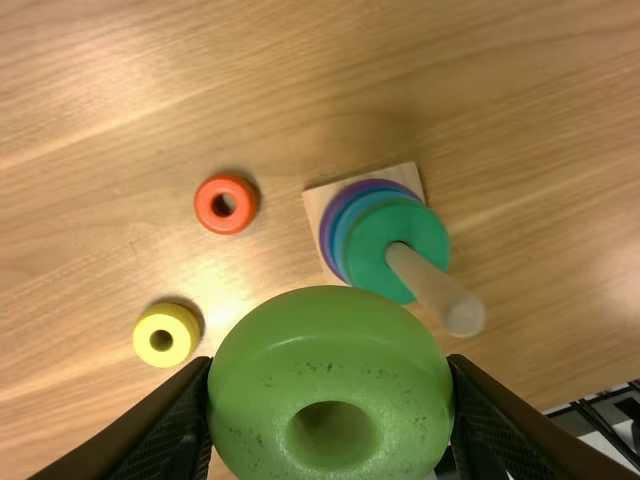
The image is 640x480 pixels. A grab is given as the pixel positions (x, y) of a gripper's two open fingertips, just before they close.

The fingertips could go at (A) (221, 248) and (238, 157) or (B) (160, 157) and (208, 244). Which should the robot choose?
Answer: A

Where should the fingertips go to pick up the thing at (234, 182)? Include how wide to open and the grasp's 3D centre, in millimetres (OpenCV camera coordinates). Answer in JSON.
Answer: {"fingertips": [[205, 163], [248, 241]], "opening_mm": 64, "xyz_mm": [-70, -26, 287]}

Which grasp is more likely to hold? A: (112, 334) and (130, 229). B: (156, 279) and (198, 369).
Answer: B

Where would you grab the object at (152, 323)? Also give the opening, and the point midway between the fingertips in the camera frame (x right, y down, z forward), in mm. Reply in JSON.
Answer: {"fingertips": [[133, 303], [207, 355]], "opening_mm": 70, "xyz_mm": [-118, 71, 302]}

